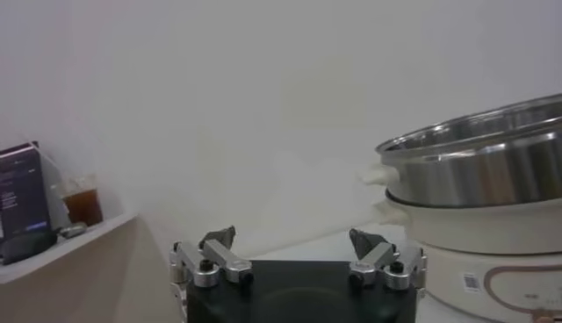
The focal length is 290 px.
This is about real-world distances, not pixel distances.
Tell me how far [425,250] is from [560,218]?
155 mm

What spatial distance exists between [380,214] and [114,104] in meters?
0.744

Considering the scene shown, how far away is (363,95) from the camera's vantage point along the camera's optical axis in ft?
2.405

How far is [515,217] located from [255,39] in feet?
2.166

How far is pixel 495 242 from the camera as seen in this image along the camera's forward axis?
0.314m

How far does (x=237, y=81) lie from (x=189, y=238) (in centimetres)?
45.3

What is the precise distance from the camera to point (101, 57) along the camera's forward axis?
30.75 inches

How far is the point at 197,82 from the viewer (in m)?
0.766

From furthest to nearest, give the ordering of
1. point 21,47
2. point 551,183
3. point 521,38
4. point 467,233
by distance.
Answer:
point 21,47 → point 521,38 → point 467,233 → point 551,183

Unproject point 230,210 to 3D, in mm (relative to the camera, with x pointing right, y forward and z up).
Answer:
(-139, 797, -121)

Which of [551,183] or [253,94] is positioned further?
[253,94]

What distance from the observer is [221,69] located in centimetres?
75.8

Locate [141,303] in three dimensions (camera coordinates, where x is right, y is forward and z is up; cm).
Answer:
(-40.9, 84.3, -40.2)

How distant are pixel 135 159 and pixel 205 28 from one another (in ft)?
1.312

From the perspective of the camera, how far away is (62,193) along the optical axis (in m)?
0.750

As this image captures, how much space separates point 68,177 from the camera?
81.9cm

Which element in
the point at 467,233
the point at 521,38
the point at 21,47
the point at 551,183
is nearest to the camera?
the point at 551,183

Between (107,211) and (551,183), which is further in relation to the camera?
(107,211)

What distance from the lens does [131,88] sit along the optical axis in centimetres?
78.2

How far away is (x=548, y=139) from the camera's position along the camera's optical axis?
0.859 feet

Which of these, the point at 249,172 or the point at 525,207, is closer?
the point at 525,207

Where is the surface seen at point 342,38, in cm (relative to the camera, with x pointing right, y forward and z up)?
(15.3, 72.3, 32.0)

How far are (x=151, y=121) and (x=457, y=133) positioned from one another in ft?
2.381
